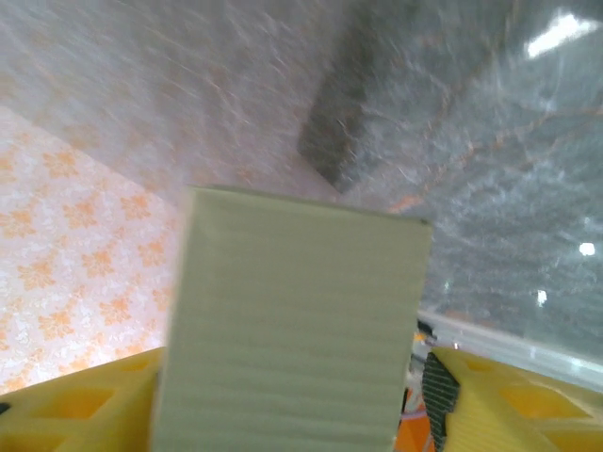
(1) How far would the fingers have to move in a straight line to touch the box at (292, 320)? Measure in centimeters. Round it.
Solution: 3
